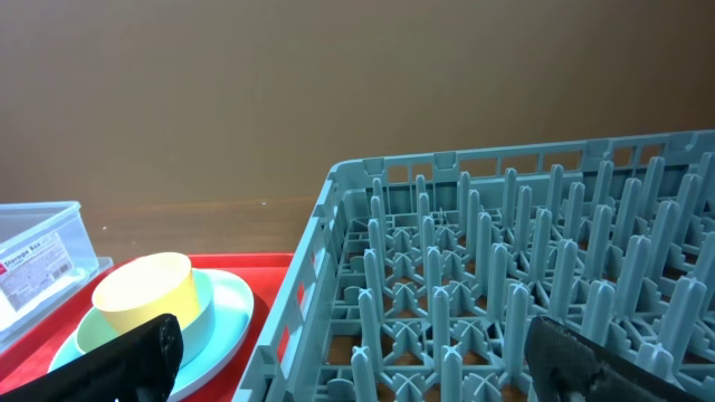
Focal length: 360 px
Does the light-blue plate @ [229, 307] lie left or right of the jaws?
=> left
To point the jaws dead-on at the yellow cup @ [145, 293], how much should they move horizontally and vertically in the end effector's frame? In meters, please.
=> left 0.17 and down 0.11
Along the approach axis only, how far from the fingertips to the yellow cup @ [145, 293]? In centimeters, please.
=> 16
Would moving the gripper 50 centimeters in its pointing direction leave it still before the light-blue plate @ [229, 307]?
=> no
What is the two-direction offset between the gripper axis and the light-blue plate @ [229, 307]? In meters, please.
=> left 0.13 and down 0.18
